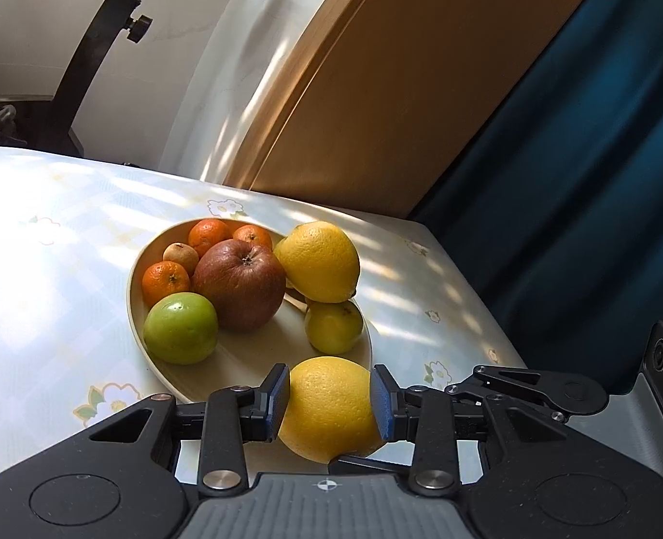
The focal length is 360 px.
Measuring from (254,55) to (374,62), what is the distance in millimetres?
243

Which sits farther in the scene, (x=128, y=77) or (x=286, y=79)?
(x=128, y=77)

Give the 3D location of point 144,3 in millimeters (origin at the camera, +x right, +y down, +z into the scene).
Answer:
(-448, -656, 607)

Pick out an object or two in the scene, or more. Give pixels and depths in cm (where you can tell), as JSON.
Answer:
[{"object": "green apple", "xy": [180, 328], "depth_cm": 19.7}, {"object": "red apple", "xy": [241, 290], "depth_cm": 23.2}, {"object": "flowered tablecloth", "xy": [45, 299], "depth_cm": 19.0}, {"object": "big yellow lemon", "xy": [330, 408], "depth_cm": 14.9}, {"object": "cream plate", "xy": [180, 381]}, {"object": "small lime-yellow citrus", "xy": [335, 326], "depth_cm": 27.7}]

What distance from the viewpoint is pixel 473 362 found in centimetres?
41.6

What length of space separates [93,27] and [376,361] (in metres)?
0.682

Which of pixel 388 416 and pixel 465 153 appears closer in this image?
pixel 388 416

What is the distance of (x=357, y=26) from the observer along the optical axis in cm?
33.7

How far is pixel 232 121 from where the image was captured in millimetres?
546

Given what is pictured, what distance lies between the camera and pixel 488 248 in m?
0.618

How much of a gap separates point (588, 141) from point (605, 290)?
24.8cm

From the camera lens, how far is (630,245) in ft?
1.410

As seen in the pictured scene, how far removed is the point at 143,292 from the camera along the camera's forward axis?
22.2cm

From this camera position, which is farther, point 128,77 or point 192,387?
point 128,77

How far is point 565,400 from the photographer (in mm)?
163

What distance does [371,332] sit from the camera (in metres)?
0.356

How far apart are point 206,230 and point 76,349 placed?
0.446 ft

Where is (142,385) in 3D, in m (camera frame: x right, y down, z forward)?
(-0.120, 0.072, 0.198)
